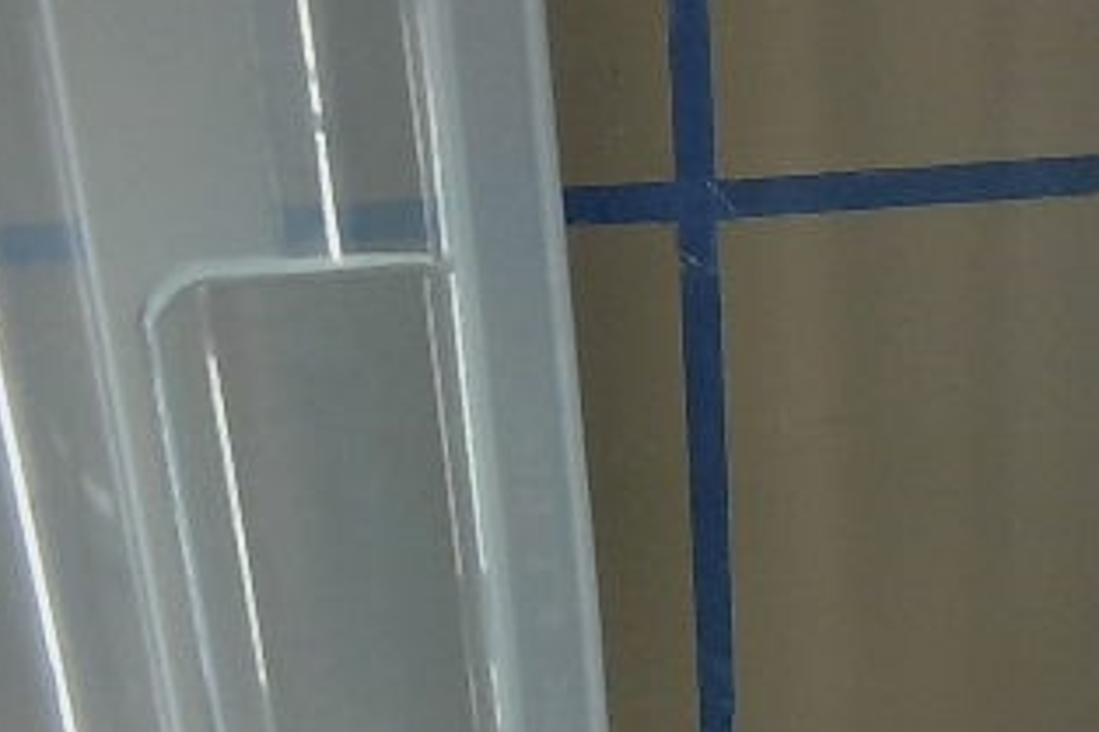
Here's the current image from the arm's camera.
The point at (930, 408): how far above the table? It's 0.0 cm up.
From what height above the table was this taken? It's 39.3 cm up.
